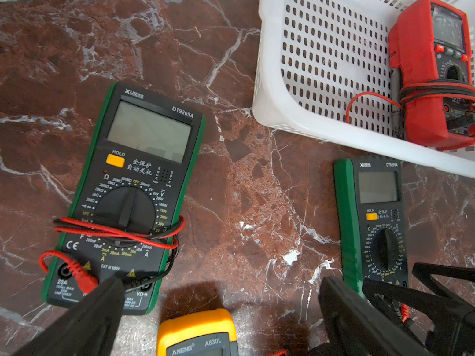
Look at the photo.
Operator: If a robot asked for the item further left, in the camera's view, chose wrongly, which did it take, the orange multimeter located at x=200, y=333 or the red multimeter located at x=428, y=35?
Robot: the red multimeter
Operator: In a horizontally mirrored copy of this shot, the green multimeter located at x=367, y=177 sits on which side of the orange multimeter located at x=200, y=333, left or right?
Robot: left
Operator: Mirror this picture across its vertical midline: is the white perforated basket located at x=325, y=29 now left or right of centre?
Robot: left
